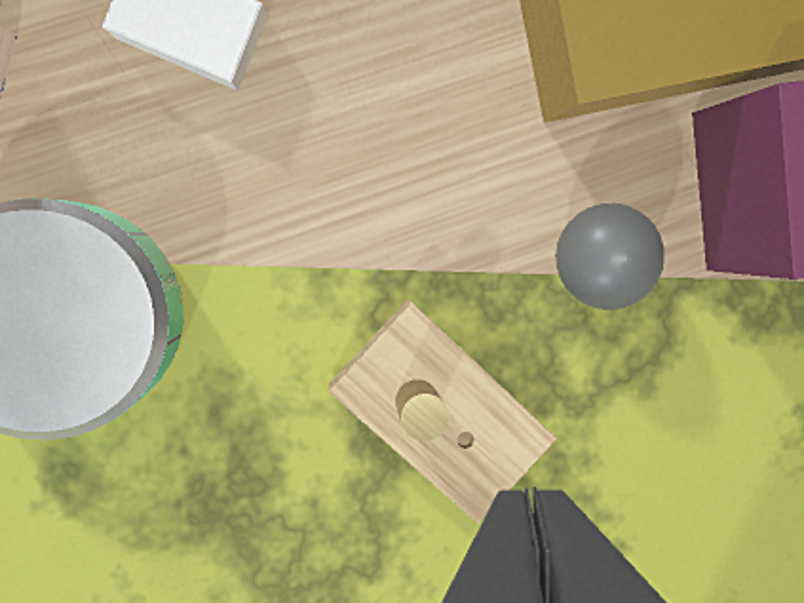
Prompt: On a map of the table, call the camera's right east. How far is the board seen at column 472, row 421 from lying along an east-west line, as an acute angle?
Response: Around 43 degrees

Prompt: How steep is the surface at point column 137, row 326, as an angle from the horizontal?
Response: Around 0 degrees

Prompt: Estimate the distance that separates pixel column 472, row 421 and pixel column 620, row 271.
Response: Around 3 in

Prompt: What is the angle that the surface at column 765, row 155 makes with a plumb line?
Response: Around 0 degrees

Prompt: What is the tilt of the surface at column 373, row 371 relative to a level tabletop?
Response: Around 0 degrees

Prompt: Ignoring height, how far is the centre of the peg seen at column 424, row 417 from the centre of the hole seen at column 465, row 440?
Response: Around 1 in

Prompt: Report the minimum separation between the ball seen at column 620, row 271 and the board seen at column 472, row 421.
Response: Around 2 in

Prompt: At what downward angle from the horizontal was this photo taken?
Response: Around 83 degrees

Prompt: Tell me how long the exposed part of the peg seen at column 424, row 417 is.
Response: Around 1 in

